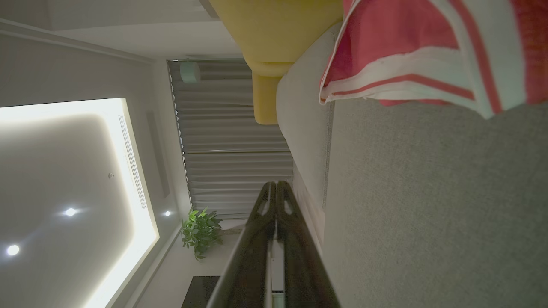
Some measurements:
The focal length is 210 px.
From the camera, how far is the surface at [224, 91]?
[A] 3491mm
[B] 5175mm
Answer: A
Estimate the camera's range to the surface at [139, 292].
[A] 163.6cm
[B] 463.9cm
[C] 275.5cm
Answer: C
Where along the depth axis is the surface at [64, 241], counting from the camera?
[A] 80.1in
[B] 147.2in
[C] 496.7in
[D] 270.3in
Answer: A
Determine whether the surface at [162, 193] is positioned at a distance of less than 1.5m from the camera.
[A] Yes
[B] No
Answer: B
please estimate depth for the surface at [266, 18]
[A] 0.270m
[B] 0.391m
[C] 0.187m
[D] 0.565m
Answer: D
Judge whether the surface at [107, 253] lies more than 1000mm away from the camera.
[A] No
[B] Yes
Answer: B
